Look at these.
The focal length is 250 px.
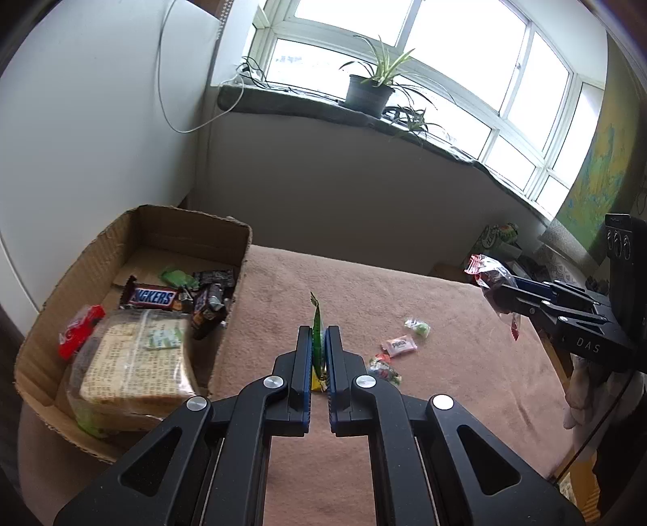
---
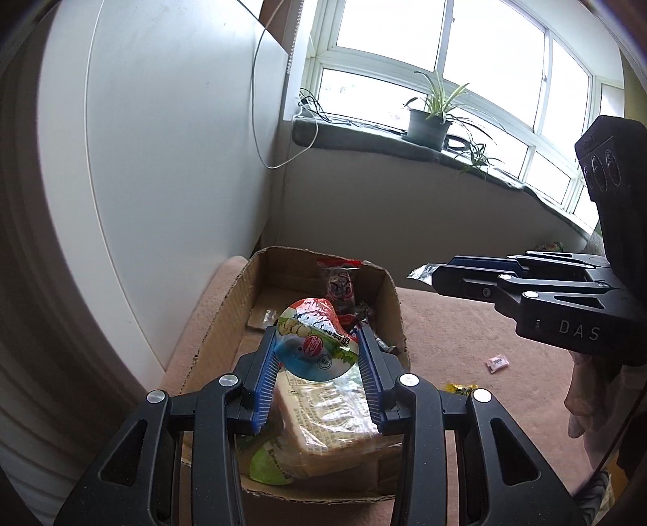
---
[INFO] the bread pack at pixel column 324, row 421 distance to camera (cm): 13.4
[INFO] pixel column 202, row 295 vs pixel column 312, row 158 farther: pixel column 312, row 158
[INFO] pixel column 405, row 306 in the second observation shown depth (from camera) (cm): 34.9
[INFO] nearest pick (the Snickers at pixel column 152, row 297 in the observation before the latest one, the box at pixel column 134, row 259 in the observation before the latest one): Snickers
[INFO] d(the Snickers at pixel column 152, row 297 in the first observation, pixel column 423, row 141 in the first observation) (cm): 77.3
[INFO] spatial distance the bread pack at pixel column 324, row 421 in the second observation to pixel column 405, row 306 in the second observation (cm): 25.2
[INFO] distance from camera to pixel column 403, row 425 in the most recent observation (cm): 6.4
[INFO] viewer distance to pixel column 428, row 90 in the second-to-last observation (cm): 111.7
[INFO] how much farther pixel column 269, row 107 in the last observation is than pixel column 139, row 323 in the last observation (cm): 29.5
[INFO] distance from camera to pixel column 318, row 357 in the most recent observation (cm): 10.2
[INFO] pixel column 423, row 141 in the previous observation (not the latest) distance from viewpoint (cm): 63.9
